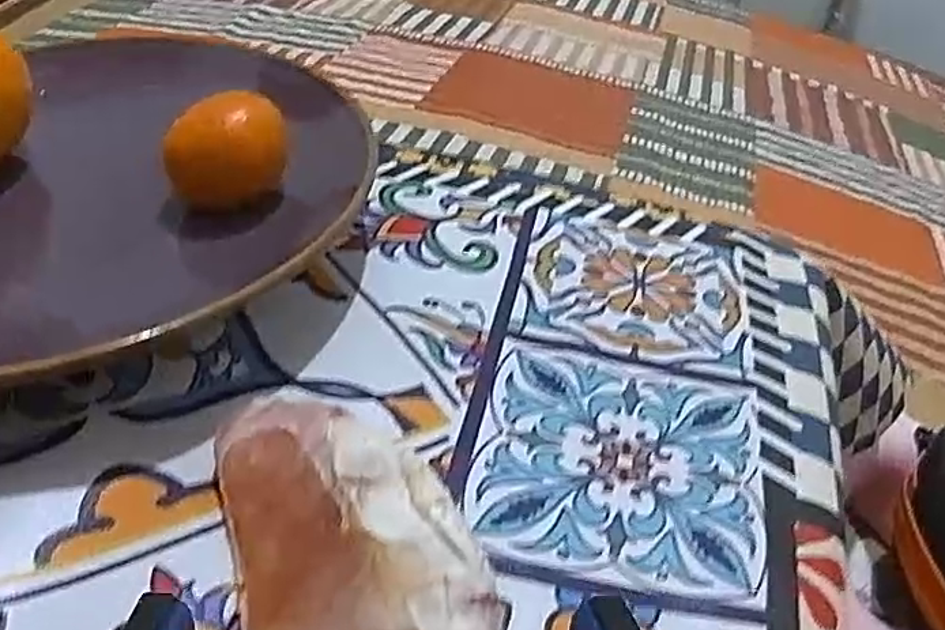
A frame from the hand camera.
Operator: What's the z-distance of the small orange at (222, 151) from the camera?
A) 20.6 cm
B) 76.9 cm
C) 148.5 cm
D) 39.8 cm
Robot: A
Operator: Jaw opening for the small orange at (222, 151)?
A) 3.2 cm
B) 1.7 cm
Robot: A
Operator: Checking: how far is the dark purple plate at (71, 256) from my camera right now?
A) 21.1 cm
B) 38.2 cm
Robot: A
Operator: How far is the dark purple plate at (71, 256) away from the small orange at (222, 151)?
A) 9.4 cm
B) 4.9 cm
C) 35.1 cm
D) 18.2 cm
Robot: B
